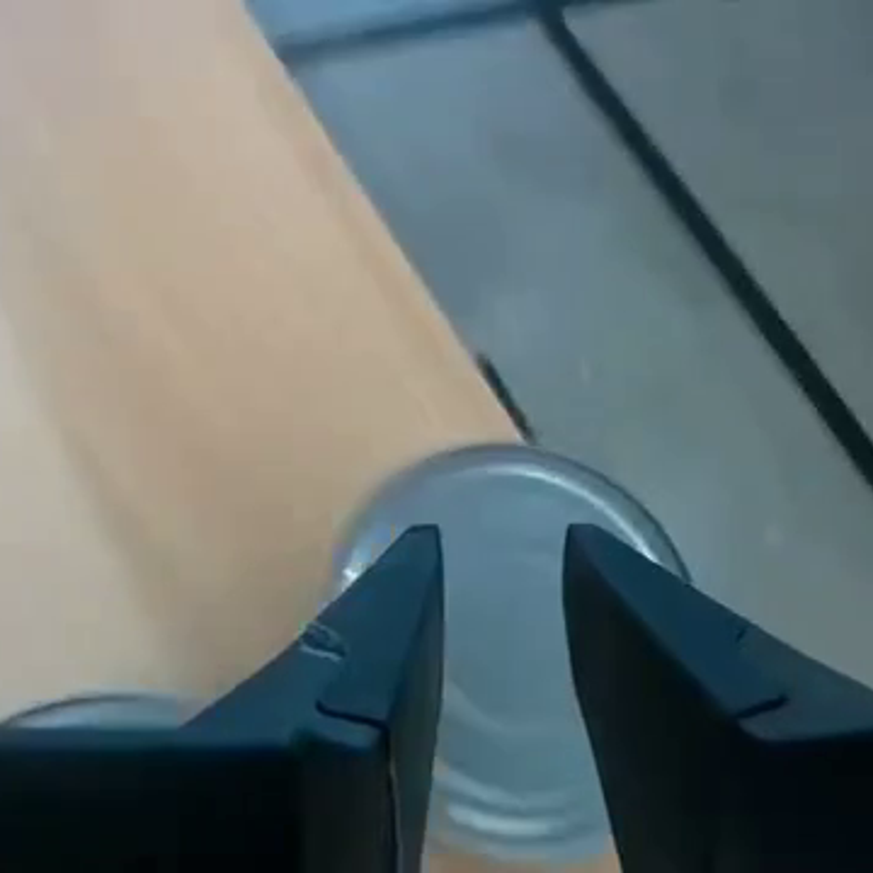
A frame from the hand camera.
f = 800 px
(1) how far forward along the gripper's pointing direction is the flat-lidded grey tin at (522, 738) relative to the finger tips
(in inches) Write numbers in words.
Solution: One inch.
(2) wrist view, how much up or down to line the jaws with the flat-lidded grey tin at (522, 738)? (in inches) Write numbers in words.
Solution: Two inches down.
